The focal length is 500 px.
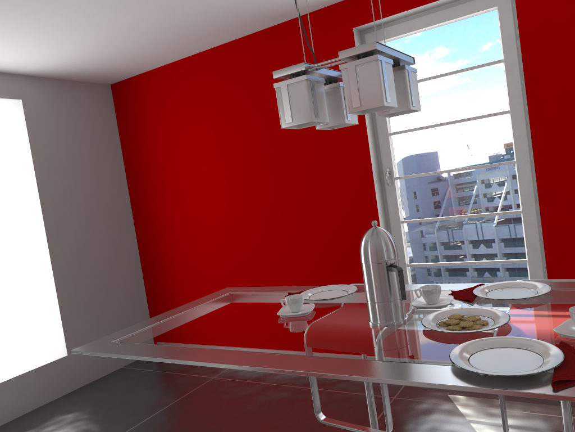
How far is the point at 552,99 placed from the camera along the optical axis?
2.81 m

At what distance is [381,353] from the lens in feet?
3.82

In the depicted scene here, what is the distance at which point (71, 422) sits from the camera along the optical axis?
349 cm

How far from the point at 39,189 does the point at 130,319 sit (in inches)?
56.9

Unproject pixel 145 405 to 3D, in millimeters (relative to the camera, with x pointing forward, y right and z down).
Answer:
(3589, -1026, 1366)

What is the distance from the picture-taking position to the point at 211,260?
171 inches

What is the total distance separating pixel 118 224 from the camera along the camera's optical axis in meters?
4.64

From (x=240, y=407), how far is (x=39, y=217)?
2.25 metres

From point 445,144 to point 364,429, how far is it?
1903 mm

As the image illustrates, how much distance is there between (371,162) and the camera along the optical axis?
135 inches

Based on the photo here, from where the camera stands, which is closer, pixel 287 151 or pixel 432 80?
pixel 432 80

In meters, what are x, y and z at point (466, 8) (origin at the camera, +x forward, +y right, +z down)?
(3.09, 1.11, -1.29)

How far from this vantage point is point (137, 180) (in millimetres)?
4691

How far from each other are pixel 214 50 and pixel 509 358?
3562 mm

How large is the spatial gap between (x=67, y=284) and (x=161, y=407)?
1.38m

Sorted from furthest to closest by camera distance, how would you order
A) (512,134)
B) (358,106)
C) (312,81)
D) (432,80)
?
(432,80), (512,134), (312,81), (358,106)

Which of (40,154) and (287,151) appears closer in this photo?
(287,151)

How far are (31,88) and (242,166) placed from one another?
6.02ft

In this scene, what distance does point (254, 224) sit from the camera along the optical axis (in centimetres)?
404

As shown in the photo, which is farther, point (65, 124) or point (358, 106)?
point (65, 124)

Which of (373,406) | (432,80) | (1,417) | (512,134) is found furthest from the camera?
(1,417)

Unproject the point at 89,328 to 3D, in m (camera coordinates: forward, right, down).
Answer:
(4.29, -1.71, 0.97)

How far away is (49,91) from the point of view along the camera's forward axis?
4.18 metres
